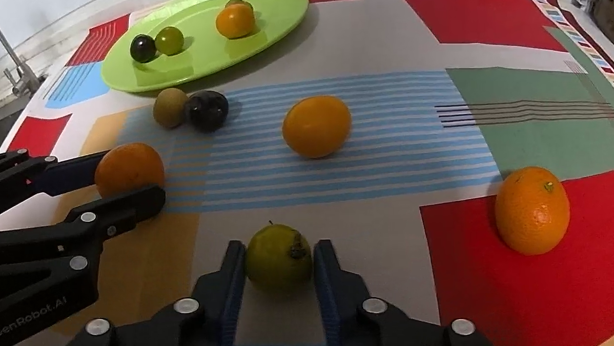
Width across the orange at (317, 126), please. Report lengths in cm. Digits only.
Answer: 3.4
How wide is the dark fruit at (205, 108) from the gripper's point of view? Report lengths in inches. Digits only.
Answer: 1.1
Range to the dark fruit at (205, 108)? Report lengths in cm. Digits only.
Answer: 17.6
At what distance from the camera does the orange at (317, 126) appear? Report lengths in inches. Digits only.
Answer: 5.6
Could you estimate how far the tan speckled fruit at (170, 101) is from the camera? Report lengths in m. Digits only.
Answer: 0.185
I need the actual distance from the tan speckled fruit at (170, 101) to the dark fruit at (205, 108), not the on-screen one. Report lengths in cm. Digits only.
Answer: 3.0
